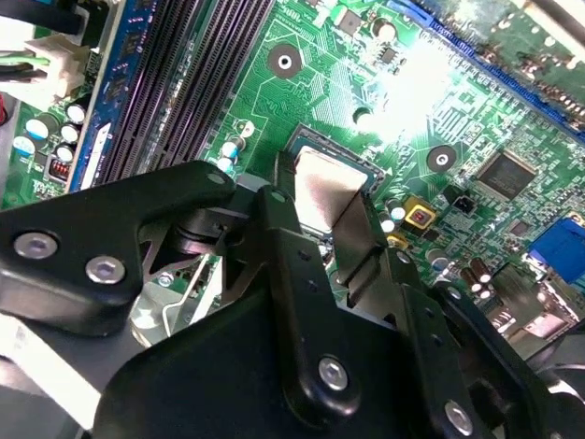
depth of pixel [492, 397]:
98 millimetres.
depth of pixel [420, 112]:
143 millimetres.
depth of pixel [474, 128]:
147 millimetres.
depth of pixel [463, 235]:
174 millimetres.
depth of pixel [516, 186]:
160 millimetres.
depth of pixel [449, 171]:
157 millimetres.
